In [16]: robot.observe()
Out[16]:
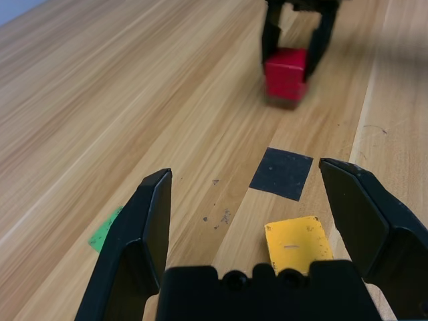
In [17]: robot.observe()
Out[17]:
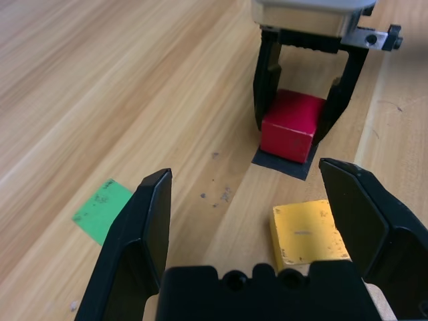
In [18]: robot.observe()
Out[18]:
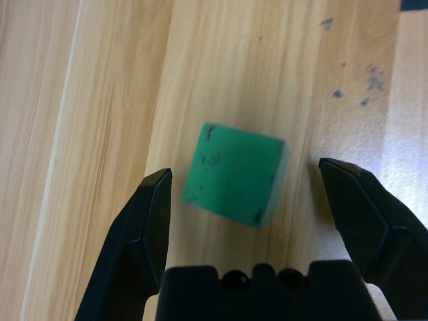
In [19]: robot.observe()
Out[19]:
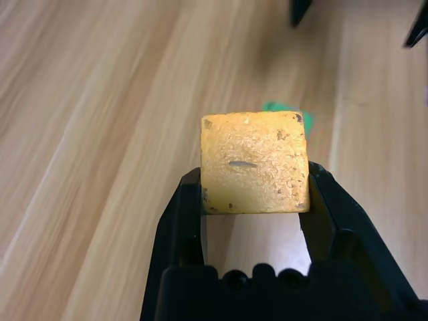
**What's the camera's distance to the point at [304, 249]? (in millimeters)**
241 millimeters

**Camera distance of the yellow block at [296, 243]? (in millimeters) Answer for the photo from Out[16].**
183 millimeters

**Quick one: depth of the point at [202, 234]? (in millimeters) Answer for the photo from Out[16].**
239 millimeters

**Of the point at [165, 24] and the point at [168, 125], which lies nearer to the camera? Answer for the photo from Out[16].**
The point at [168, 125]

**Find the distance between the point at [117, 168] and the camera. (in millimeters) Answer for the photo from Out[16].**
308 millimeters

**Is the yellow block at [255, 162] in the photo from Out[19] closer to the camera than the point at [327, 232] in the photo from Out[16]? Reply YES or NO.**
YES

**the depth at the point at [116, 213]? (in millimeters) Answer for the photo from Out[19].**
276 millimeters

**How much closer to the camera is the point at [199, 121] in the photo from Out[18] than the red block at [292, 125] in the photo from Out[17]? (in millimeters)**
34 millimeters

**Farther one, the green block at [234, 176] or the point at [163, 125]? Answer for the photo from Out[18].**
The point at [163, 125]

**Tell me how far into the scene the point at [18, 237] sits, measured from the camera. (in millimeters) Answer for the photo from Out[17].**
224 millimeters

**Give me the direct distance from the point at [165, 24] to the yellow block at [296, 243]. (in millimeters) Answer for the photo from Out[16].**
490 millimeters

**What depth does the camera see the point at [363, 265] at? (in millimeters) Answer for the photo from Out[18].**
90 millimeters

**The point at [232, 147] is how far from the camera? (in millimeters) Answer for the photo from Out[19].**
110 millimeters

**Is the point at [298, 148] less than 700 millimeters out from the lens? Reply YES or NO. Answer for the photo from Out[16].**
YES

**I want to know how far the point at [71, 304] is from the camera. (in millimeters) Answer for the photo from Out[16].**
218 millimeters

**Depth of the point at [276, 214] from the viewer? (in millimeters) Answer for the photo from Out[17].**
174 millimeters

